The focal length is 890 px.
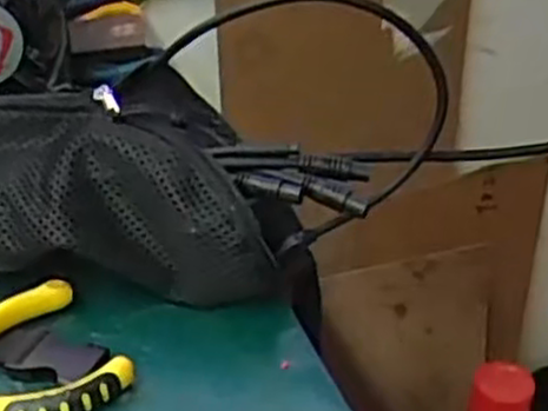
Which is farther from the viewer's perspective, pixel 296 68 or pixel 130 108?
pixel 296 68

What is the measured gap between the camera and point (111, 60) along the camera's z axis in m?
0.624

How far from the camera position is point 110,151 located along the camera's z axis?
16.33 inches

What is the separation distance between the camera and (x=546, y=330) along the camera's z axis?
1214 millimetres

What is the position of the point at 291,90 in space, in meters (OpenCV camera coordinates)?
(0.015, -0.107, 0.832)

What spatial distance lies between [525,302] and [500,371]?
22.5 cm

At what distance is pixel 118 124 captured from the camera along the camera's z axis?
421mm

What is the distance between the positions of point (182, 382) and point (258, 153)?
11.2cm

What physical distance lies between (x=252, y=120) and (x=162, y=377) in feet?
1.616

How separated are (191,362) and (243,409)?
38 millimetres

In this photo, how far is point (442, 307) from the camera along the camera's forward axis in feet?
3.447

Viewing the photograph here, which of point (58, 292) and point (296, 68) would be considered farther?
point (296, 68)

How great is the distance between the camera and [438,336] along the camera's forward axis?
1.070 m

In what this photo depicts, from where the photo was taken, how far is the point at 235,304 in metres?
0.436

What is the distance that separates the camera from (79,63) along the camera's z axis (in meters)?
0.617

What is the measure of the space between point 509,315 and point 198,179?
83.6cm

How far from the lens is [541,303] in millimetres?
1181

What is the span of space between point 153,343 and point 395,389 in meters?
0.702

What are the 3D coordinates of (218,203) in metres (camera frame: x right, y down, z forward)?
(-0.026, -0.001, 0.405)

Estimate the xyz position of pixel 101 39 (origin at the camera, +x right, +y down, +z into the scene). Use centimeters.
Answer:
(-12.0, -11.5, 61.0)
